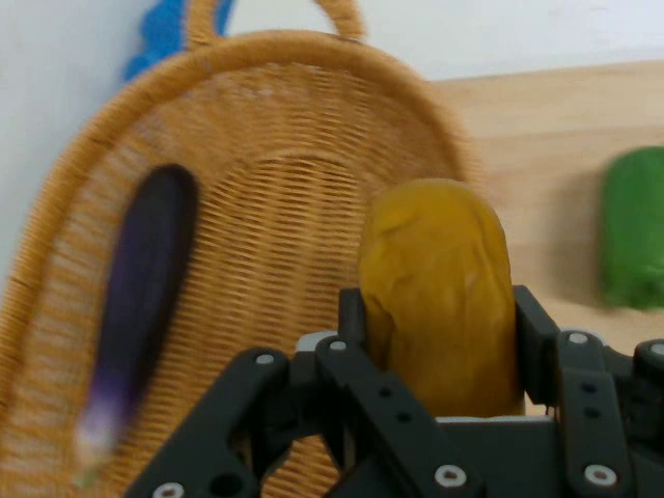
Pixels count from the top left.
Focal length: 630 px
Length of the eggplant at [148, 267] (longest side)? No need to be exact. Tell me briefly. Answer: My estimate is 18 centimeters.
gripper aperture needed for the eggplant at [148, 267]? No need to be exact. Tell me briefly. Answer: Around 4 centimeters across.
